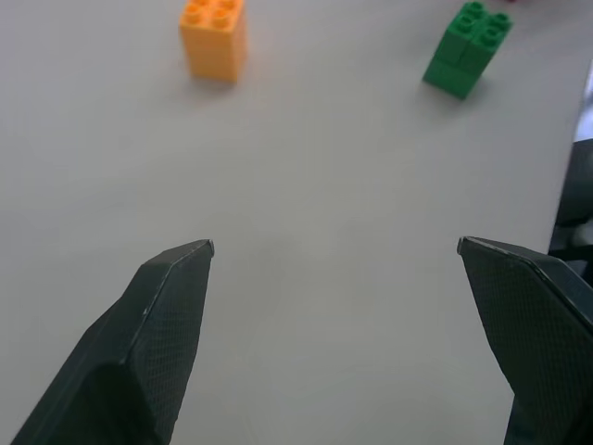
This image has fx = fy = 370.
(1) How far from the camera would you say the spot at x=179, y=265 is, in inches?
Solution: 3.0 inches
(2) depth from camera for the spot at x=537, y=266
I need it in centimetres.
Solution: 7.0 centimetres
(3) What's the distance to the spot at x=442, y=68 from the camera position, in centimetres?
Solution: 21.3 centimetres
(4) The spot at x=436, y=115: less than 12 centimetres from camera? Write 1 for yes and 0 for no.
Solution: 0
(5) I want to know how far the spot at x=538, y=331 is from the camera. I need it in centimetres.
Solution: 6.7 centimetres
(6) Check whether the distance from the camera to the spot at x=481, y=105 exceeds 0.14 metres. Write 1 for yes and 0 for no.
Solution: 1
